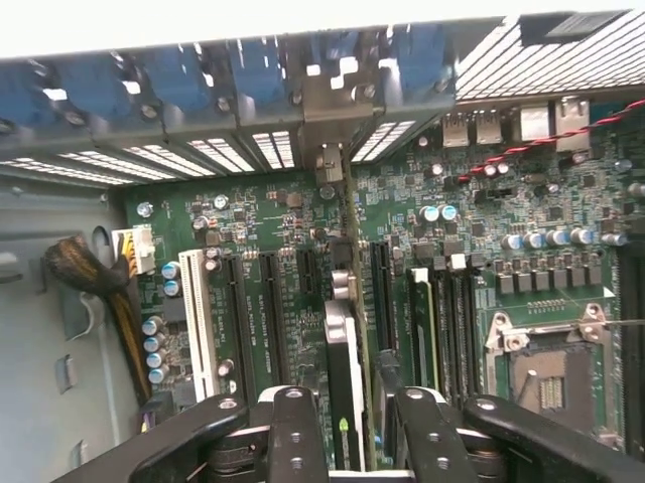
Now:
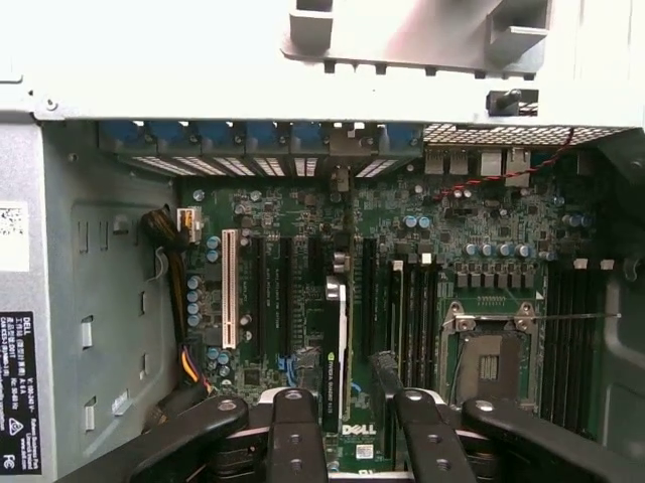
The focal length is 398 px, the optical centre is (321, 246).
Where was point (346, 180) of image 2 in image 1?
[338, 164]
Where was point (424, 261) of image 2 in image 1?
[456, 265]
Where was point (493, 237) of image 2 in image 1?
[540, 223]
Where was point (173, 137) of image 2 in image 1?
[33, 117]
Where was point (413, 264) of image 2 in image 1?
[441, 270]
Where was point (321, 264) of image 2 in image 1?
[318, 282]
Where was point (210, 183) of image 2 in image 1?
[158, 192]
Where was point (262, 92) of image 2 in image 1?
out of view
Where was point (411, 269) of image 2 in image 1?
[438, 276]
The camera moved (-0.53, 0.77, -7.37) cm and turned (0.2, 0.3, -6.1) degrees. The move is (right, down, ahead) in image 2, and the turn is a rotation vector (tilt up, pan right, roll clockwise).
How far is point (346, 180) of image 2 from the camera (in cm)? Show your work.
In image 1: (338, 164)
Lens distortion: small
Without the rotation = (338, 164) rotated by (-0.2, -0.3, 6.1) degrees = (344, 168)
Parallax in y = 168 - 180 = -12 px
Pixels from centre = 168 - 246 = -78 px
Depth = (focal length * move down - pixels from centre * move ahead) / parallax = (398 * 0.77 - (-78) * (-7.37)) / (-12) = (306.46 - 574.86) / (-12) = -268.4 / (-12) = 22.4 cm
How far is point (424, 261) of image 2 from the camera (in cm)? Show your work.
In image 1: (456, 265)
Lens distortion: small
Without the rotation = (456, 265) rotated by (-0.2, -0.3, 6.1) degrees = (451, 280)
Parallax in x = 451 - 424 = 27 px
Pixels from centre = 451 - 321 = 130 px
Depth = (focal length * move right - pixels from centre * move ahead) / parallax = (398 * (-0.53) - 130 * (-7.37)) / 27 = (-210.94 - (-958.1)) / 27 = 747.16 / 27 = 27.7 cm
